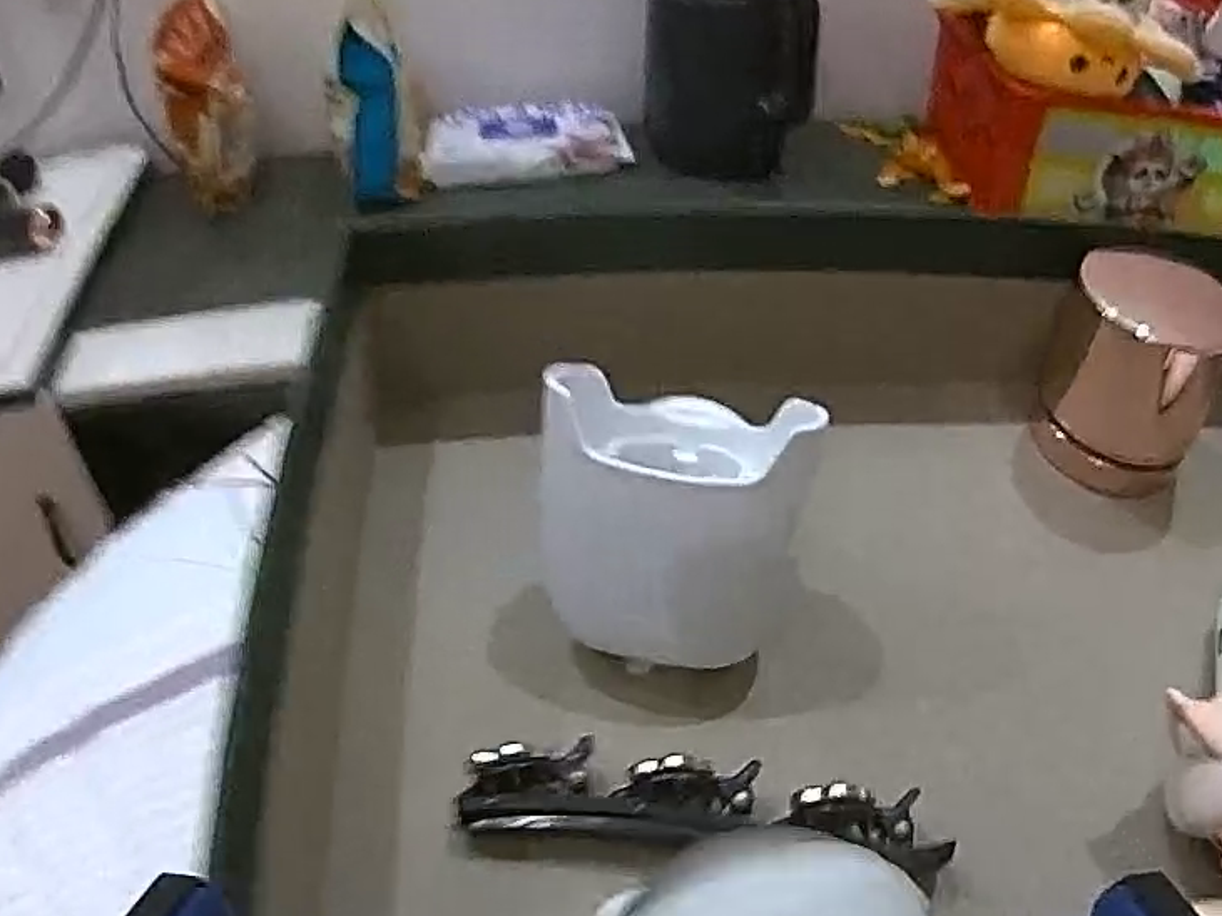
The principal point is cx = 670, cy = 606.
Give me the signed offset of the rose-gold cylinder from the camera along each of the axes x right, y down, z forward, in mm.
(116, -51, 226)
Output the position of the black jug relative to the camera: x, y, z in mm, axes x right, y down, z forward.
(66, -465, 807)
